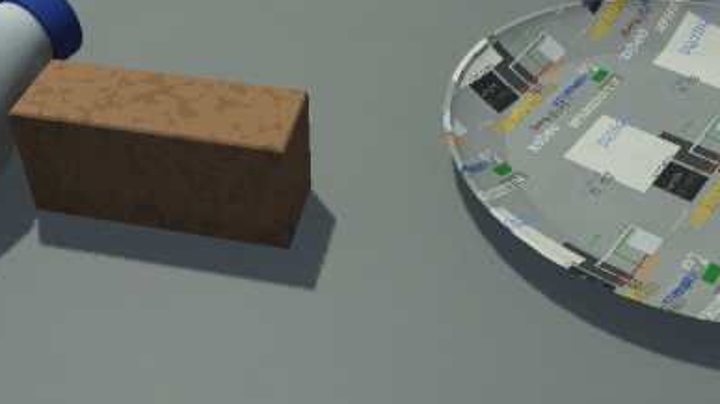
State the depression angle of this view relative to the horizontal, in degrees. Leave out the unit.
43

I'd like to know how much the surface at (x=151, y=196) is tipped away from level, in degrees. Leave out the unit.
90

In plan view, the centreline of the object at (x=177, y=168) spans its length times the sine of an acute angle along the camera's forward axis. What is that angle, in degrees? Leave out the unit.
11

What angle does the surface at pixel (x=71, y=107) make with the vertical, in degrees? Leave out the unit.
90

